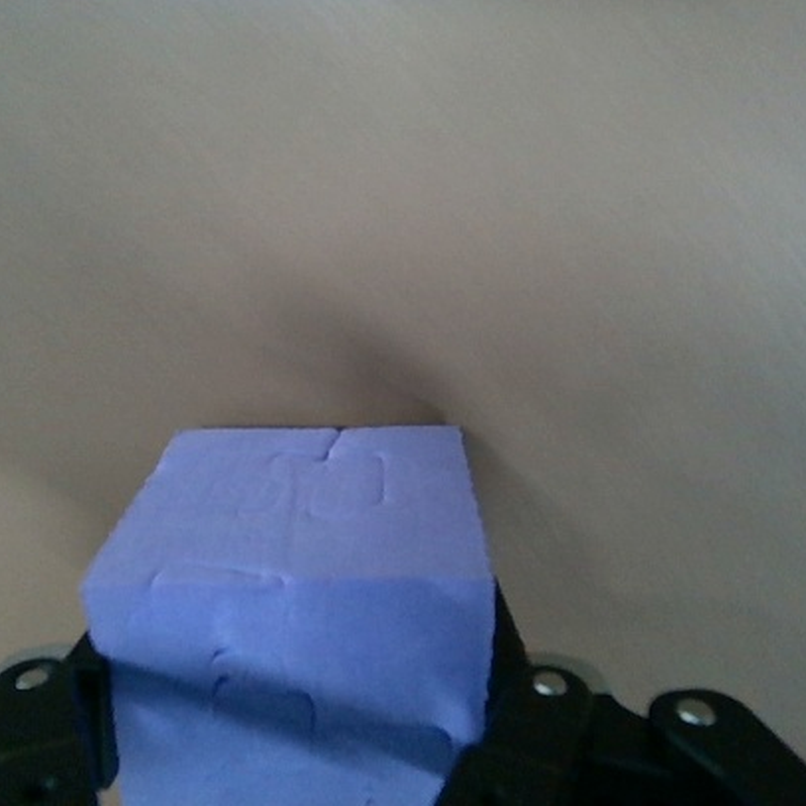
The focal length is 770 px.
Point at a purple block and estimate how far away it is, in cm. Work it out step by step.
Pixel: (288, 597)
Opposite edges: (90, 616), (492, 616)
Size in the image = 492 - 90 = 402 px
Real size: about 5.9 cm
Depth = focal length * real size / size in the image = 770 * 5.9 / 402 = 11.3 cm
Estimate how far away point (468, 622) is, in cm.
10.9
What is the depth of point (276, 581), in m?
0.109
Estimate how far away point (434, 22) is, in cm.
14.9
